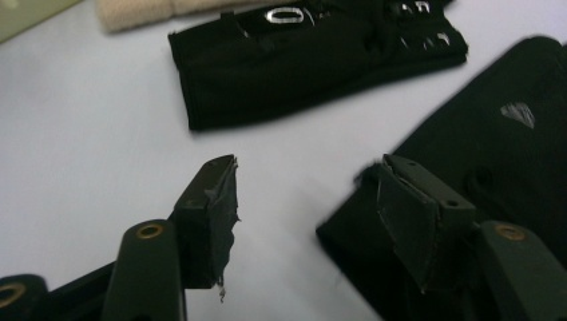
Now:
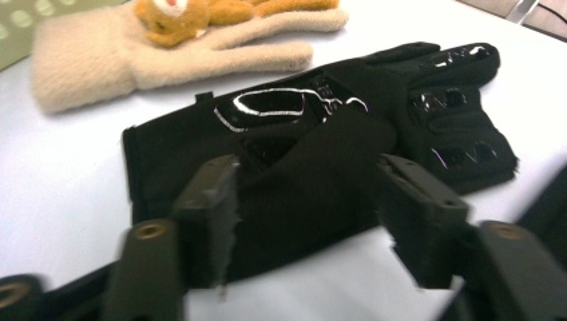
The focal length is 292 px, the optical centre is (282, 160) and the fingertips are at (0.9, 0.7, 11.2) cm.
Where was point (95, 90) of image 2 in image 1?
[144, 11]
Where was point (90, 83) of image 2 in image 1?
[140, 5]
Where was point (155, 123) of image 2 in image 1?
[193, 31]
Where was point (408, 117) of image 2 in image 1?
[383, 18]
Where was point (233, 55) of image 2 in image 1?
out of view
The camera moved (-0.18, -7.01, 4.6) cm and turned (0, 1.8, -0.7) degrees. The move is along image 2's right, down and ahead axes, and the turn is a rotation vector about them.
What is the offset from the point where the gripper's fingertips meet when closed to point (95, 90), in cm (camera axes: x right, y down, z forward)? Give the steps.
In image 1: (144, 11)
Lens distortion: small
With the camera's turn undone = (144, 11) rotated by (0, -1.8, 0.7) degrees = (134, 7)
Parallax in y = 7 - 90 = -83 px
Pixels from centre = 7 - 160 = -153 px
Depth = (focal length * move down - pixels from centre * move ahead) / parallax = (292 * (-7.01) - (-153) * 4.6) / (-83) = (-2046.92 - (-703.8)) / (-83) = -1343.12 / (-83) = 16.2 cm
Right of the camera ≈ -10.5 cm
Down from the camera ≈ -3.9 cm
Offset = (right, down, depth) - fingertips = (-10.5, -3.9, 16.2) - (0.9, 0.7, 11.2) = (-11.4, -4.6, 5.0) cm
Between the fingers? no
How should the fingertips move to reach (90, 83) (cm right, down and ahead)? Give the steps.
In image 1: (140, 5)
Lens distortion: small
With the camera's turn undone = (140, 5) rotated by (0, -1.8, 0.7) degrees = (130, 1)
Parallax in y = 1 - 83 = -82 px
Pixels from centre = 1 - 160 = -159 px
Depth = (focal length * move down - pixels from centre * move ahead) / parallax = (292 * (-7.01) - (-159) * 4.6) / (-82) = (-2046.92 - (-731.4)) / (-82) = -1315.52 / (-82) = 16.0 cm
Right of the camera ≈ -10.7 cm
Down from the camera ≈ -4.3 cm
Offset = (right, down, depth) - fingertips = (-10.7, -4.3, 16.0) - (0.9, 0.7, 11.2) = (-11.6, -5.0, 4.8) cm
Between the fingers? no
